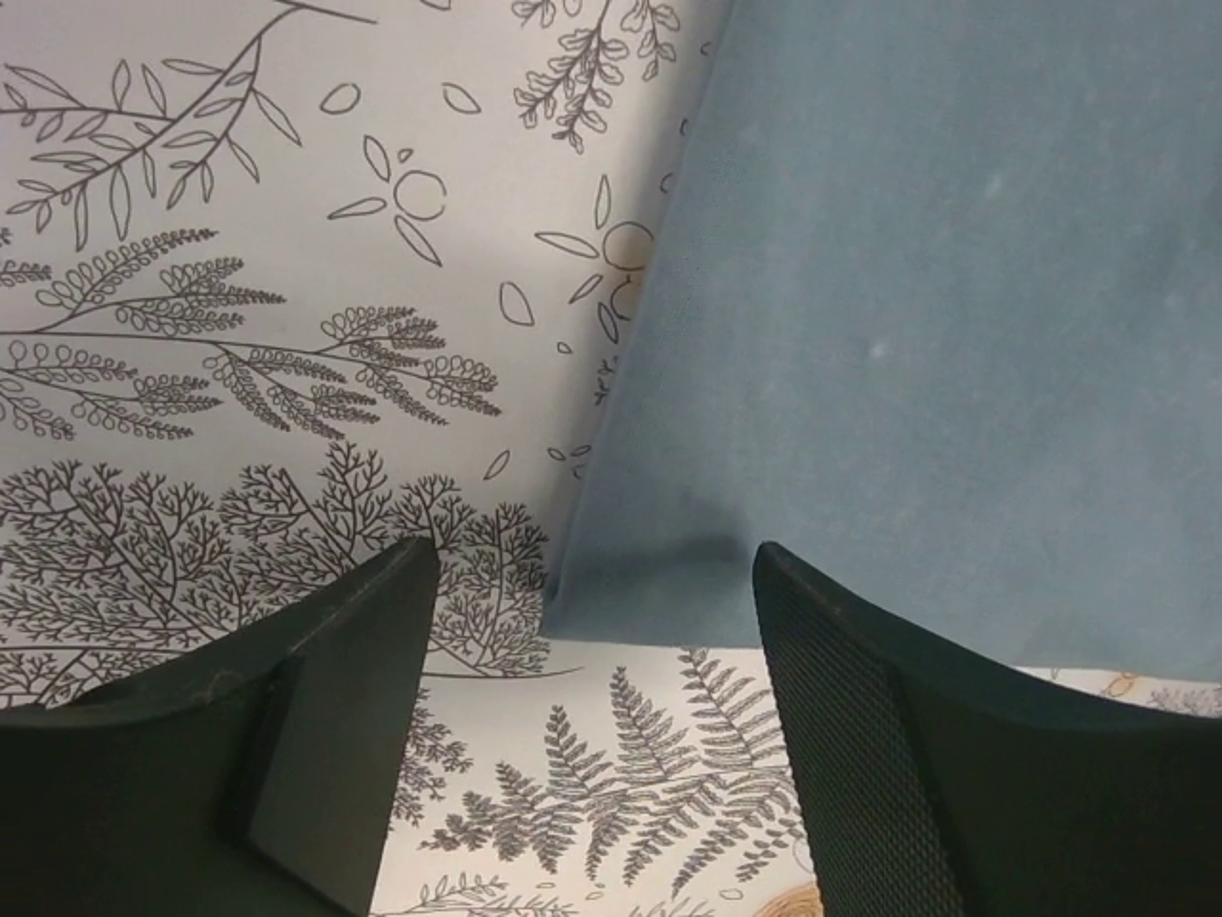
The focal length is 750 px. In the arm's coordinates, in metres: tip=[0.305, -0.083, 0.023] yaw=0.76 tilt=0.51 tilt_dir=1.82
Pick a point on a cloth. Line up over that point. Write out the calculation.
Cloth: pixel (923, 362)
Going straight down, the gripper lands at: (583, 543)
Offset right in the picture: about 0.072 m
Offset up in the picture: about 0.034 m
Picture right, in the arm's axes = (cos(yaw), sin(yaw)) = (cos(0.76), sin(0.76)) = (0.725, 0.689)
Picture up, in the arm's axes = (-sin(yaw), cos(yaw)) = (-0.689, 0.725)
Move = offset right * picture right + offset up * picture up = 0.072 * (0.725, 0.689) + 0.034 * (-0.689, 0.725) = (0.029, 0.074) m
Target = tip + move = (0.305, -0.083) + (0.029, 0.074) = (0.334, -0.009) m
Length of the move = sqrt(0.029^2 + 0.074^2) = 0.079 m
Lined up to begin with (within 0.02 m)? 0.079 >= 0.02, so no
